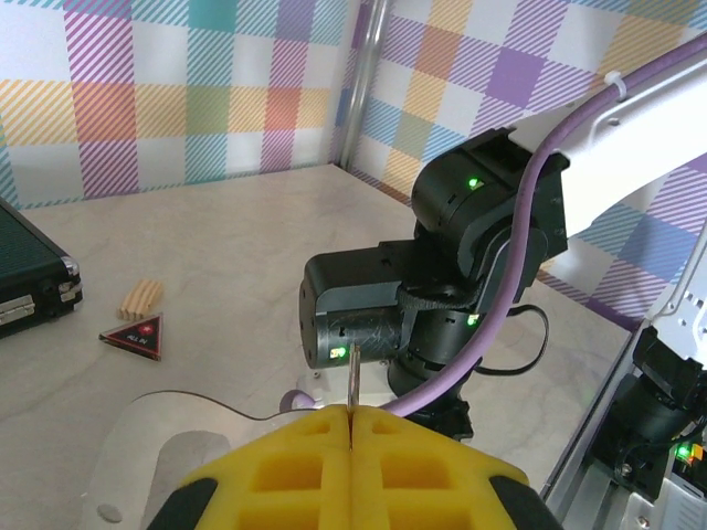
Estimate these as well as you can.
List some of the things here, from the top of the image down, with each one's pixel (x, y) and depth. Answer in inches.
- black case: [40, 283]; 16.4 in
- wooden block: [138, 304]; 19.1 in
- black triangular box: [143, 338]; 17.8 in

